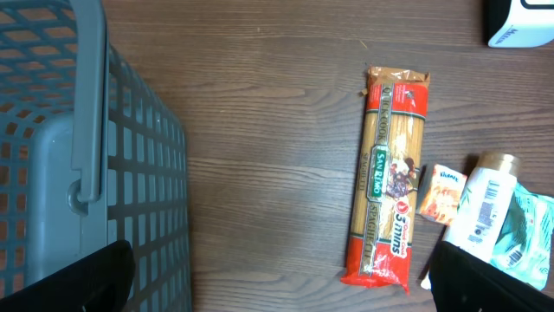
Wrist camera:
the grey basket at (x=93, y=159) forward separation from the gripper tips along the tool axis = 2.7 inches.
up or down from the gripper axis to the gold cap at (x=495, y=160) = Down.
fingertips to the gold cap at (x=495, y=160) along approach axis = 10.4 inches.
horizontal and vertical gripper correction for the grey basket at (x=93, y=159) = Left 4.1 inches, then up 0.1 inches.
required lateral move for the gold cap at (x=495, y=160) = Right.
